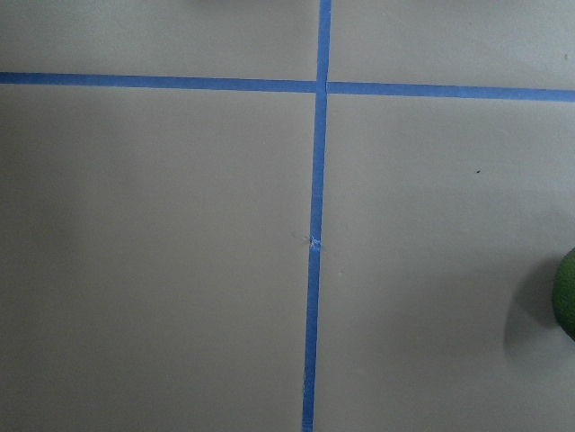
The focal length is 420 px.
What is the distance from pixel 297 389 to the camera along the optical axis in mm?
368

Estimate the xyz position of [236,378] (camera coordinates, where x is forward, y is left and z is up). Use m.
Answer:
(0.369, 0.045, -0.141)

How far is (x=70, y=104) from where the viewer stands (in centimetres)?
36.3

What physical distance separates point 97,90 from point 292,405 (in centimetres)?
32.3

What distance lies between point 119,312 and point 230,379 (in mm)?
115

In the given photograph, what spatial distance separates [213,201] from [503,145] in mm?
253

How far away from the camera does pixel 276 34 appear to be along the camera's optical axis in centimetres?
35.6

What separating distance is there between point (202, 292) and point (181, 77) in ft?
0.613

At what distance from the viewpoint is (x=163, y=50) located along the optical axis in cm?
36.0

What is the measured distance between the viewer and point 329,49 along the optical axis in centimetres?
35.6

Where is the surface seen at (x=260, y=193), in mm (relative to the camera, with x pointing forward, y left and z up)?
(362, 24, 21)

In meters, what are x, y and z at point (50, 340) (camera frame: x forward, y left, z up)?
(0.372, 0.212, -0.109)

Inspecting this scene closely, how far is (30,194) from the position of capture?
367 mm

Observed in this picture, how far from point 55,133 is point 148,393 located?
243mm

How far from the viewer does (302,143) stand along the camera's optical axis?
1.180ft

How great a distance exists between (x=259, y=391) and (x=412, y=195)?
0.714ft

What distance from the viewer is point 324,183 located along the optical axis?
361 millimetres

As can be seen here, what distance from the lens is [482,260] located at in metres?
0.359
